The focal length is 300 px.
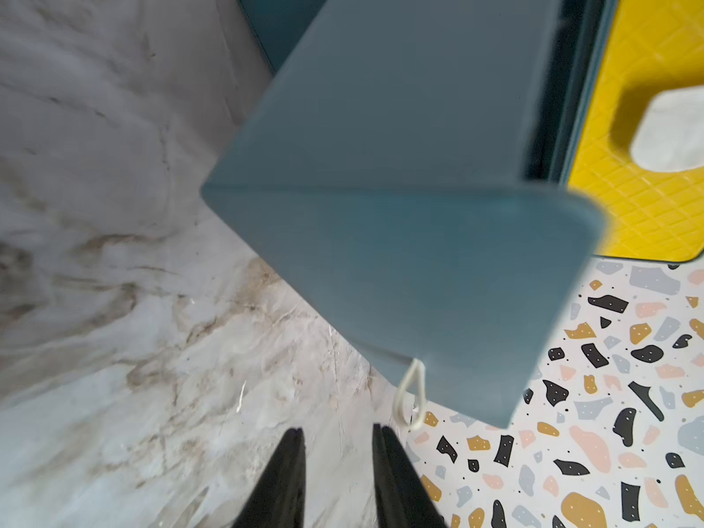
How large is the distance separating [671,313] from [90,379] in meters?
0.795

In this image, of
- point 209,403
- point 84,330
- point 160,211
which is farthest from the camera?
point 209,403

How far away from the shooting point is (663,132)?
12.5 centimetres

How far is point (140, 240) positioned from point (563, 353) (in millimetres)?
691

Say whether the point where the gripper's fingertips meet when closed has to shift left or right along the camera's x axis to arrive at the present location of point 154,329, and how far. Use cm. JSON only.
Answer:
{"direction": "left", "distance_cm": 8.4}

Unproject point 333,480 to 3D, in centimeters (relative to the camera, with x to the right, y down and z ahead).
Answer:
(-1.9, 20.6, 29.3)

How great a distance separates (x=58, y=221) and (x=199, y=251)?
53 millimetres

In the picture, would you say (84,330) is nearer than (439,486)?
Yes

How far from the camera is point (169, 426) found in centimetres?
13.6

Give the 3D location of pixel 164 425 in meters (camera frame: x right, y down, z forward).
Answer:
(-0.089, 0.072, 0.134)

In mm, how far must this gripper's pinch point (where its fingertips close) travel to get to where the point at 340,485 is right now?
274

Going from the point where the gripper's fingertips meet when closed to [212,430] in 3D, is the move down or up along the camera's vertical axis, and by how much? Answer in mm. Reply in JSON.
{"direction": "down", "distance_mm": 33}

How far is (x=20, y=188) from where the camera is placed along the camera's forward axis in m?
0.088

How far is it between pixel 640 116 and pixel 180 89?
0.637 ft

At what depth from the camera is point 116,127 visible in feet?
0.356

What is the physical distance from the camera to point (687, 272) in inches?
21.77

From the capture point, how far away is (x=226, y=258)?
156mm

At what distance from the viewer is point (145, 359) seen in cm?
12.4

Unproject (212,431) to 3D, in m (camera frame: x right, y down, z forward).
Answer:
(-0.078, 0.088, 0.159)

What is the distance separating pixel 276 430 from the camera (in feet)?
0.679

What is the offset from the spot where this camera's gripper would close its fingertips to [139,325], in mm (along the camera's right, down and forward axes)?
(-86, -29, 28)

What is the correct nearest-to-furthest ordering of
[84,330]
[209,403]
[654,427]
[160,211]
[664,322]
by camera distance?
1. [84,330]
2. [160,211]
3. [209,403]
4. [654,427]
5. [664,322]

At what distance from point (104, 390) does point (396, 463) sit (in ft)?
0.379

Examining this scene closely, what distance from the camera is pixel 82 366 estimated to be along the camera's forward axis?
4.13 inches

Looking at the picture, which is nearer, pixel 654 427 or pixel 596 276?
pixel 654 427

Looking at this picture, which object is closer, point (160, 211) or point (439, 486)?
point (160, 211)
